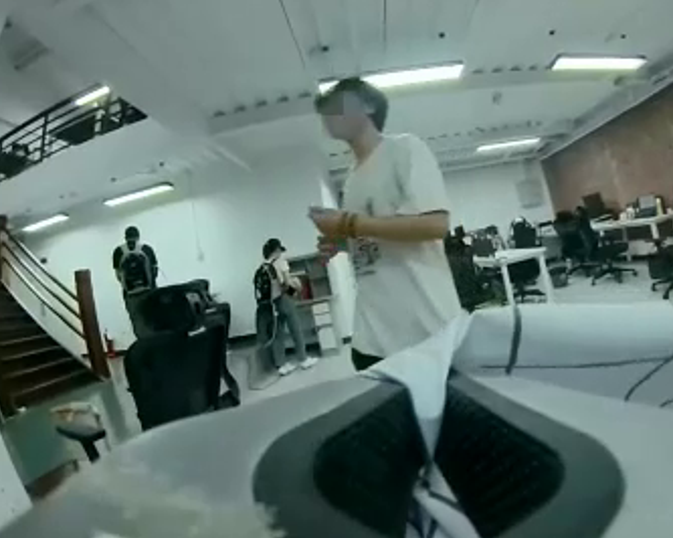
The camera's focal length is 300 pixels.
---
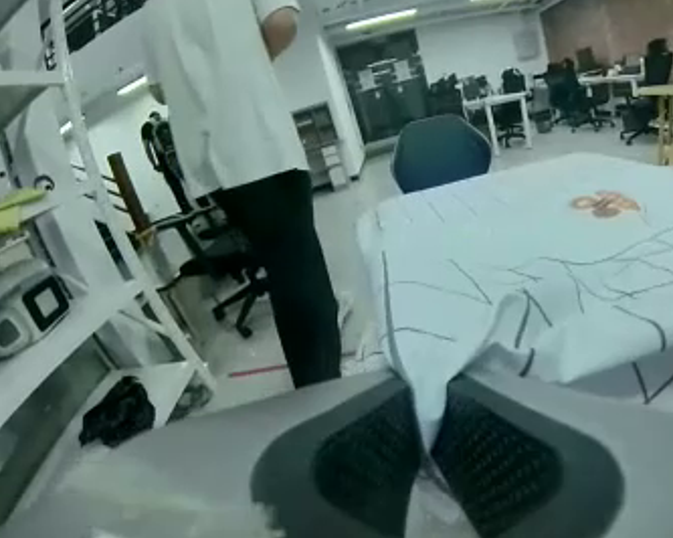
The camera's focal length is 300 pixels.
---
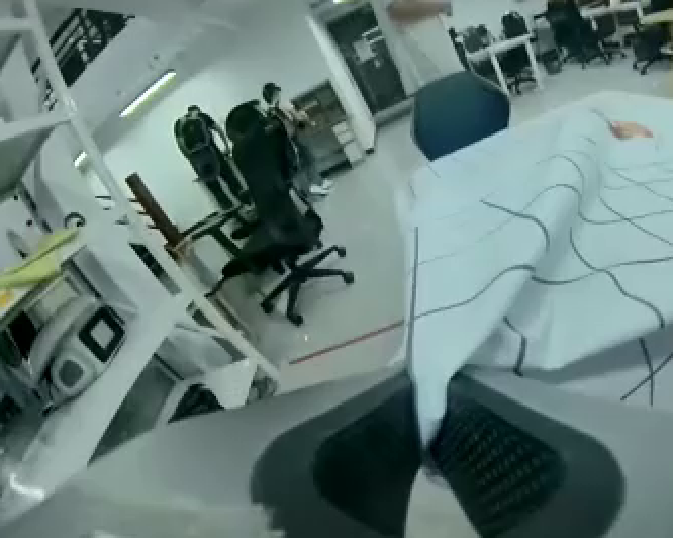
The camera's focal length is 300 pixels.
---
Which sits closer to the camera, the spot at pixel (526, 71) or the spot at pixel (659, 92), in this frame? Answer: The spot at pixel (659, 92).
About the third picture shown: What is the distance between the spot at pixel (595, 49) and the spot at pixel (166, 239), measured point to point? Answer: Around 6.95m.
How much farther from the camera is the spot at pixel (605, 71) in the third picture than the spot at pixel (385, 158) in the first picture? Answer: 1.40m.
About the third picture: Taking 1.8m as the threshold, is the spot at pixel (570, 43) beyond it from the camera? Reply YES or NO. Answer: YES.
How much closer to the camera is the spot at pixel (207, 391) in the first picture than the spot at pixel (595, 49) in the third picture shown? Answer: 1.45m.
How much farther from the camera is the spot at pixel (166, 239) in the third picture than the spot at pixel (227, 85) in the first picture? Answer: 1.83m.
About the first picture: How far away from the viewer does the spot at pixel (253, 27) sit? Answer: Around 1.82m.
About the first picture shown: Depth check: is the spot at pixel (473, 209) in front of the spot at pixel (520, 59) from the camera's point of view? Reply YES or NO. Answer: NO.
